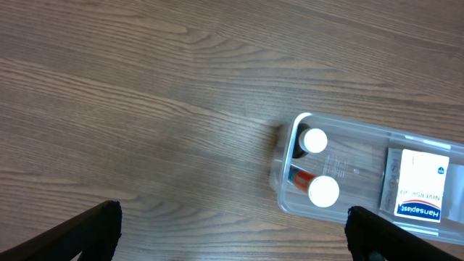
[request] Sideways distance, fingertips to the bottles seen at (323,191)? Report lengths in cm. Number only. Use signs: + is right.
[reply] 10
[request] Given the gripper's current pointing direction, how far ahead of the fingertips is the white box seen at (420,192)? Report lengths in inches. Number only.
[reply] 9
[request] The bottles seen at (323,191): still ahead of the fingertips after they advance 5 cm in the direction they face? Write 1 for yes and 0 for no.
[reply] 1
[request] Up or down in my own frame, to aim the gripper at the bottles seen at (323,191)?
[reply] down
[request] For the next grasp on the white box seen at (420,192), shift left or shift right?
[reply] right
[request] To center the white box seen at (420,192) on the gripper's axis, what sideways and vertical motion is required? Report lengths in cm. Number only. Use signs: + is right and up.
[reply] (30, -18)
